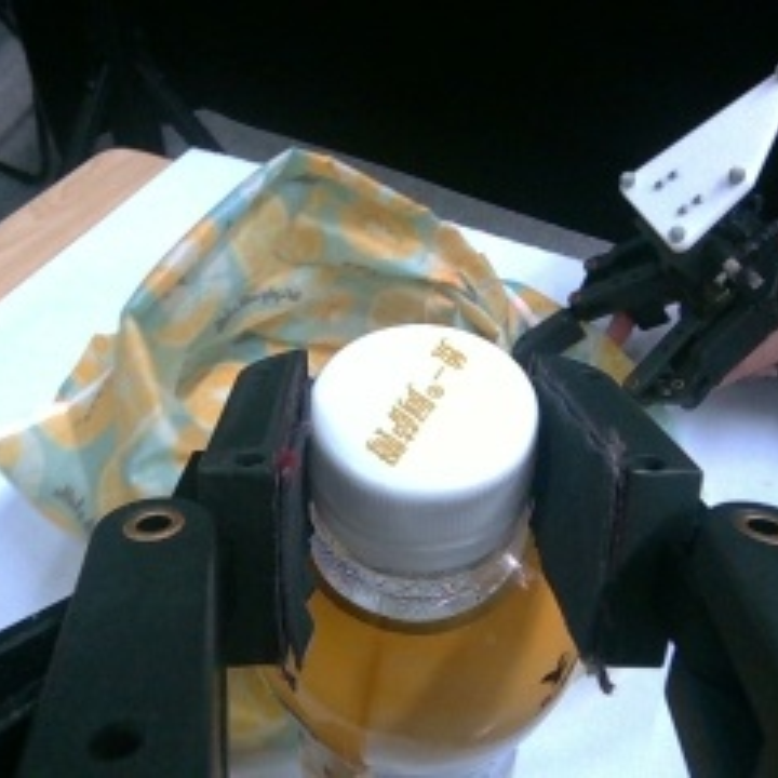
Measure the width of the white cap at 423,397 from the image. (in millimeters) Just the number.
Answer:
28
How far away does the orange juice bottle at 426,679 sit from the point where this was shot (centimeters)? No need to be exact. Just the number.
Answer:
10
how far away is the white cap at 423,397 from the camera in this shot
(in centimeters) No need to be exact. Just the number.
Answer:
10
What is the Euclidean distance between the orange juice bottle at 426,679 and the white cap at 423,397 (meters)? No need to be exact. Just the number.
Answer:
0.04
